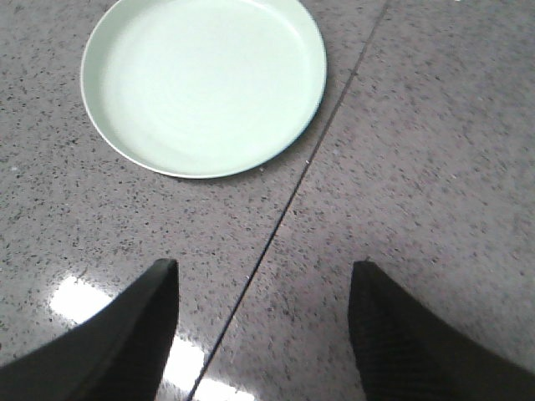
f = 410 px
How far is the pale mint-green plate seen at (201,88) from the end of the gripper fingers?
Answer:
24.4 centimeters from the fingertips.
